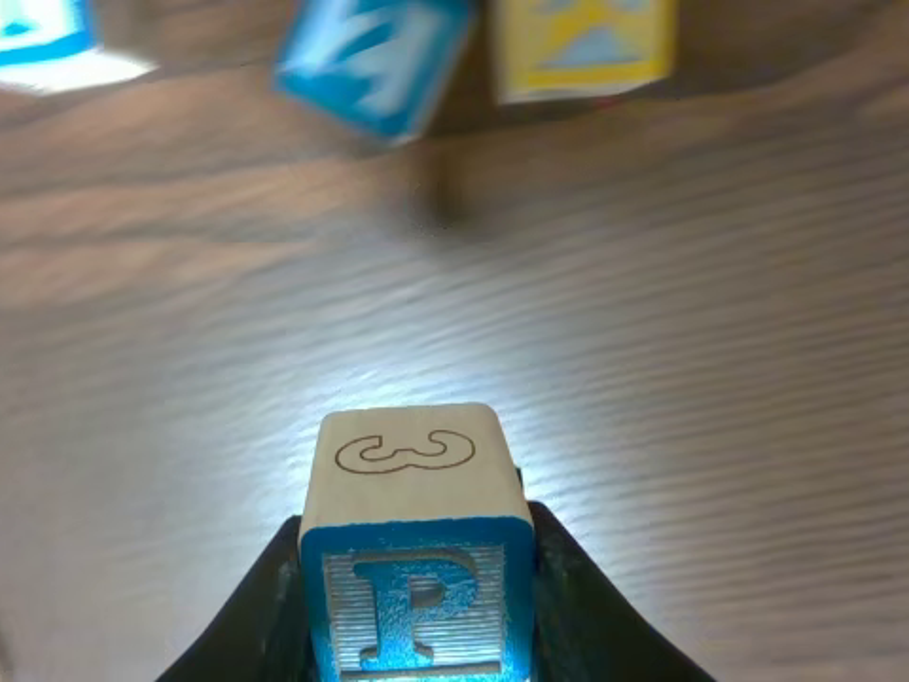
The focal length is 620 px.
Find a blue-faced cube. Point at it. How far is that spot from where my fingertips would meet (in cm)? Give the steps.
Where the fingertips would meet: pixel (400, 564), depth ≈ 9.5 cm
Blue-faced cube: pixel (417, 523), depth ≈ 7.5 cm
Forward = object depth - fingertip depth = 7.5 - 9.5 = -2.0 cm
Right of the fingertips ≈ 0.2 cm
Down from the fingertips ≈ -1.2 cm
Straight-line distance = sqrt(forward^2 + right^2 + down^2) = sqrt((-2.0)^2 + 0.2^2 + (-1.2)^2) = 2.3 cm
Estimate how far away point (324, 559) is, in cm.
7.7
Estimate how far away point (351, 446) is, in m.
0.09
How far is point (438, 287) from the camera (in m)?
0.17
